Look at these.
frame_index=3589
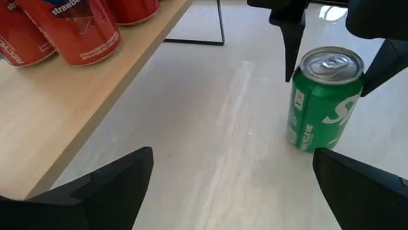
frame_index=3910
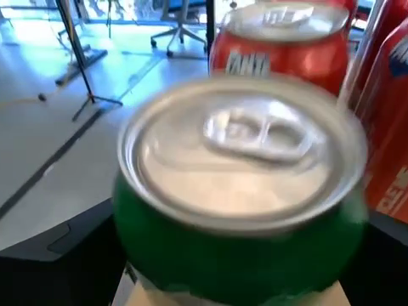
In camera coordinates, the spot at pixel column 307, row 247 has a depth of 0.06 m.
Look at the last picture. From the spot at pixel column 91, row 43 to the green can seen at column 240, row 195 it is 3.52 m.
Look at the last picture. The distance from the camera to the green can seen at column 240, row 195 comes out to 0.06 m.
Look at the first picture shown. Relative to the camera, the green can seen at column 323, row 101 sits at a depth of 0.20 m.
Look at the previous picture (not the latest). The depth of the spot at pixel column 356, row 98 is 0.20 m.
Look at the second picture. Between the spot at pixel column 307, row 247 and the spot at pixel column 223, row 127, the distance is 0.03 m.
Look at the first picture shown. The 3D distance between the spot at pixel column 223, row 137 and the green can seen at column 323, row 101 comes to 0.16 m.
